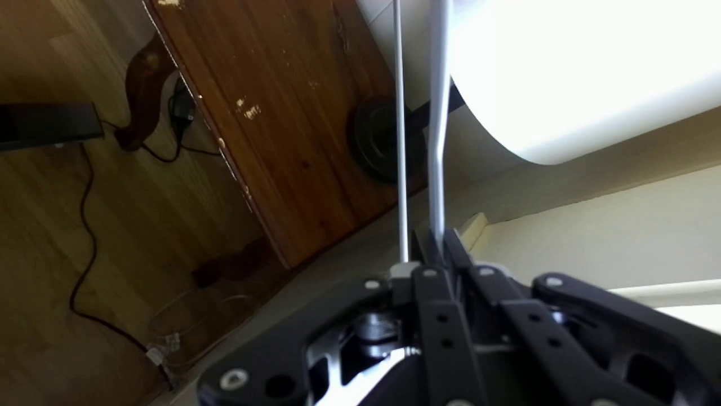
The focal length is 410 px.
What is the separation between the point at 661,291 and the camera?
11.61 inches

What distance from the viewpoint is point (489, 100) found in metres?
0.40

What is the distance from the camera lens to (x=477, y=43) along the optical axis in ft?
1.28

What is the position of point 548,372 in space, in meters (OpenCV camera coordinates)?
(0.036, 0.032, 0.079)

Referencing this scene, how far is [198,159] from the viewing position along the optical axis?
1.05 m

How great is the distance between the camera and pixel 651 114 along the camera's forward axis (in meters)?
0.36

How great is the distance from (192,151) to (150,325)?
0.42m

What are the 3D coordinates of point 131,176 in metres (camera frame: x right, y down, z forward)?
(-0.536, -0.069, 0.956)

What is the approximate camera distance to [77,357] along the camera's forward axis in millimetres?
828

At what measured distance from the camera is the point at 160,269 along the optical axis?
3.103ft

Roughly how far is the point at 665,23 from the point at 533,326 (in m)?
0.32

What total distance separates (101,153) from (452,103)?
2.627ft

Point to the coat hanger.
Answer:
(439, 106)

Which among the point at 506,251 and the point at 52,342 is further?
the point at 52,342

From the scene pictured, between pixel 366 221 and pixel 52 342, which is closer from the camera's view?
pixel 366 221

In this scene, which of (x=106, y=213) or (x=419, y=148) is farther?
(x=106, y=213)

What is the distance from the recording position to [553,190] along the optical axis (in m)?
0.57

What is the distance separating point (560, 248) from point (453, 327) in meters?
0.37
